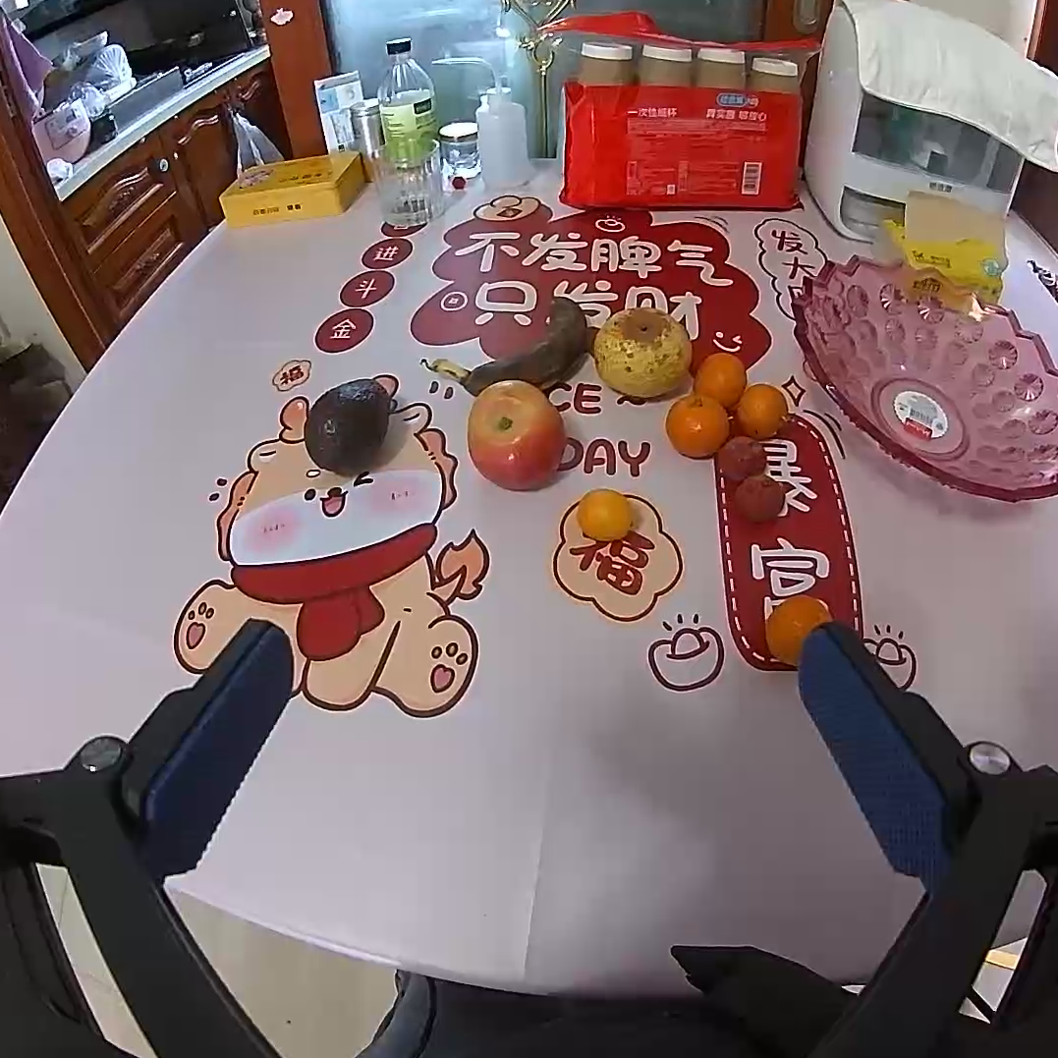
Would sliding the red apple leftward in the image start closing the horizontal gap to the dark avocado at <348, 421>?
[A] yes [B] no
Answer: A
Which side of the image, right or left, is farther from the yellow box at <309, 186>?
[A] right [B] left
Answer: A
If the red apple were slid straight toward the dark avocado, would it move left or right across the image?
[A] right [B] left
Answer: B
Would the part of the yellow box at <309, 186> be in the half of this photo touching the neighbouring image if the neighbour went on the left?
[A] no [B] yes
Answer: B
